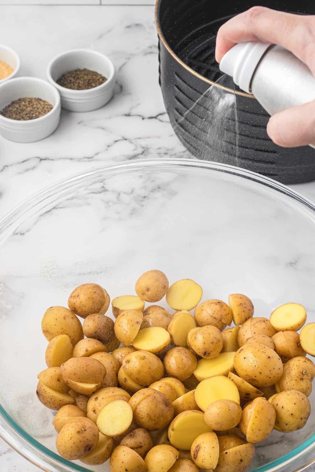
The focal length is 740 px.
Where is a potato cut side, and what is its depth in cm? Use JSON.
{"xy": [216, 391], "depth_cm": 56.6}
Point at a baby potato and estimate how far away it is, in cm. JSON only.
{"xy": [258, 365], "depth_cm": 55.6}
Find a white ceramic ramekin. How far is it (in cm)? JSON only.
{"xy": [82, 63], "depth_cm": 83.1}
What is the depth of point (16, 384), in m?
0.589
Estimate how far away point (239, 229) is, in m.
0.680
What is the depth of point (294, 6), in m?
0.778
